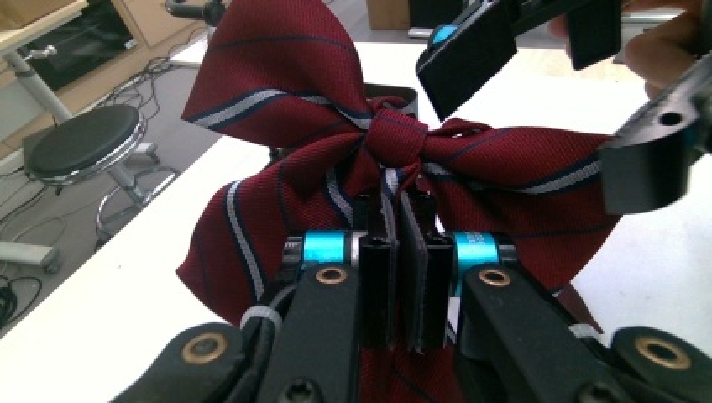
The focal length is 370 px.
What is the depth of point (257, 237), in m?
0.09
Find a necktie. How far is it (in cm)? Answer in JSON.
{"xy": [511, 180], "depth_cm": 8.5}
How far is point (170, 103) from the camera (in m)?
2.04
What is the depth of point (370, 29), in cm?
232.5
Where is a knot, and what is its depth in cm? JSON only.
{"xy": [397, 135], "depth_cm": 8.7}
